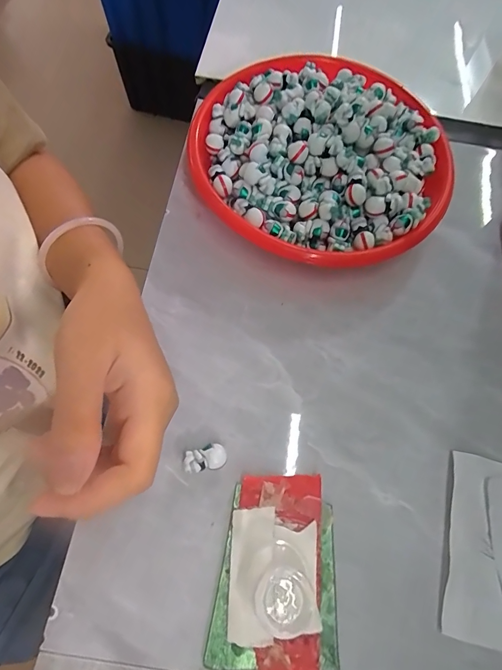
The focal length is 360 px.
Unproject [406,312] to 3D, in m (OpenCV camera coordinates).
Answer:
(0.112, -0.016, 0.259)

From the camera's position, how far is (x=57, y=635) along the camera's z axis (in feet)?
0.599

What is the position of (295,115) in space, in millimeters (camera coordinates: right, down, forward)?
(33, -161, 264)

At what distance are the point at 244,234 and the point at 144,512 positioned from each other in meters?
0.183

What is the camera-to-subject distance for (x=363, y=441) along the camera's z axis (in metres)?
0.225

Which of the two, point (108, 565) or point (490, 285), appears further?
point (490, 285)

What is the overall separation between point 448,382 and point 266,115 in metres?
0.230

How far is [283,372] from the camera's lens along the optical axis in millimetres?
238

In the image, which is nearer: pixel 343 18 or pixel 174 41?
pixel 343 18

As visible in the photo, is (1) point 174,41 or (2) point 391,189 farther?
(1) point 174,41

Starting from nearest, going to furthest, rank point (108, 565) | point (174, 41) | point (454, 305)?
point (108, 565), point (454, 305), point (174, 41)

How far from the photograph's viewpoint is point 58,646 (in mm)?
181

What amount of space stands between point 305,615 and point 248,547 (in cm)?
4.5

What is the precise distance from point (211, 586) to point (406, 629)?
0.107 metres

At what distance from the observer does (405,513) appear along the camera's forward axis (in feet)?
0.695

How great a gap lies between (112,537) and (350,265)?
221 mm

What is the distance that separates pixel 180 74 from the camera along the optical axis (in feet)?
3.887

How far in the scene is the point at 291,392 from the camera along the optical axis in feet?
0.765

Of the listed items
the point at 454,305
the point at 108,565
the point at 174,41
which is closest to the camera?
the point at 108,565

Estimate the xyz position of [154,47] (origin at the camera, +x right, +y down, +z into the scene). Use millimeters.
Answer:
(-307, -912, 1138)

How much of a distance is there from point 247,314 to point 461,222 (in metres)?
0.197

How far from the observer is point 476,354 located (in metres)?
0.251

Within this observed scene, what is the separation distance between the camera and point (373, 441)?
22.6 centimetres
